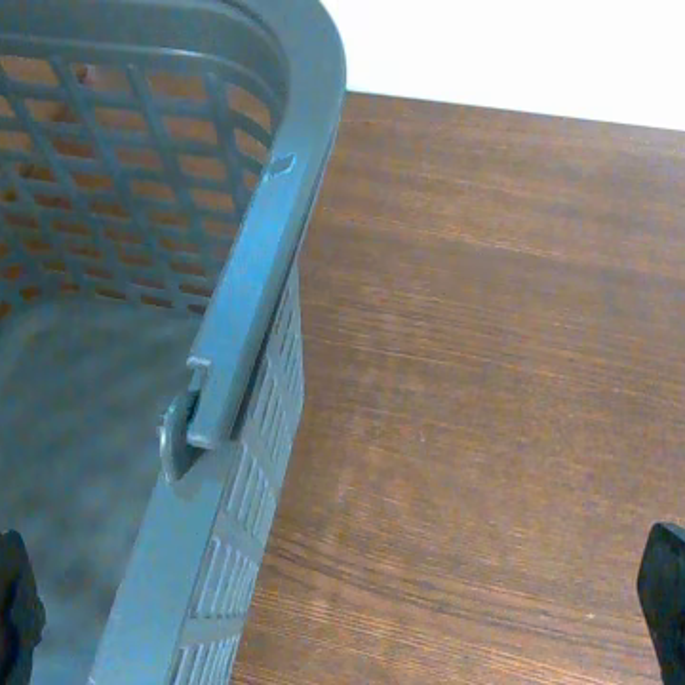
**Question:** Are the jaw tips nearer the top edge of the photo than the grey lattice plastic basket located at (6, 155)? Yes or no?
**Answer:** no

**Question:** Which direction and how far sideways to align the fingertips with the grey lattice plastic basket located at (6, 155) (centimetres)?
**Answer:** left: 18.3 cm

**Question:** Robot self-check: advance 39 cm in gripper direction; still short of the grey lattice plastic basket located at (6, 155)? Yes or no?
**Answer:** no

